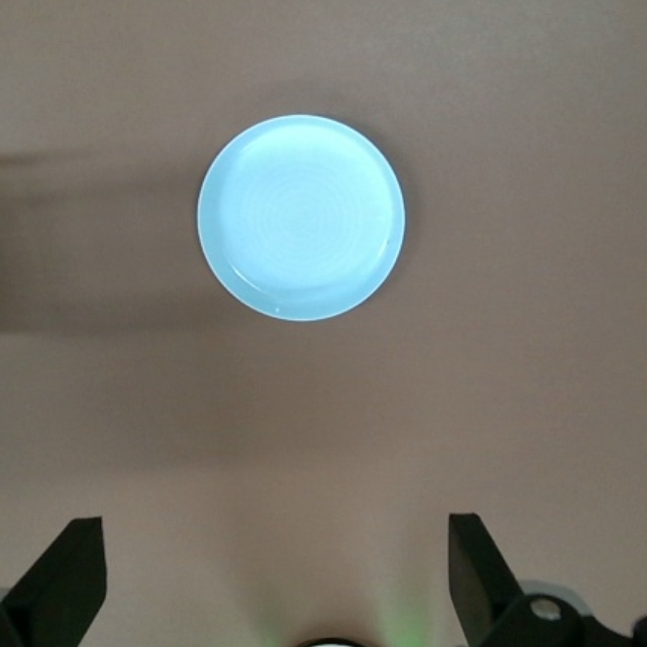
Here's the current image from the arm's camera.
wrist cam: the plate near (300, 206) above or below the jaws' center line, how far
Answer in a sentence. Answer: Looking through the wrist camera, the vertical separation between the gripper's forward line and the plate near (300, 206) is 11 cm up.
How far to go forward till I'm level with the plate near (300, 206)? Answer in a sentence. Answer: The fingertips would draw level with the plate near (300, 206) after a forward move of 38 cm.
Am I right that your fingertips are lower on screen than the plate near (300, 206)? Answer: Yes.
